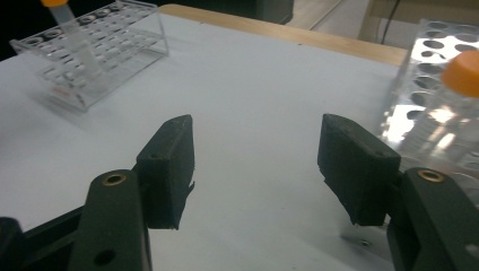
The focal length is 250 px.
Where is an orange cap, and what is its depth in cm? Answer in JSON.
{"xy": [461, 71], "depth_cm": 10.3}
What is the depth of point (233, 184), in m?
0.217
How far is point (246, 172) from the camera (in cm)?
22.6
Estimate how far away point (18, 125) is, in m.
0.286
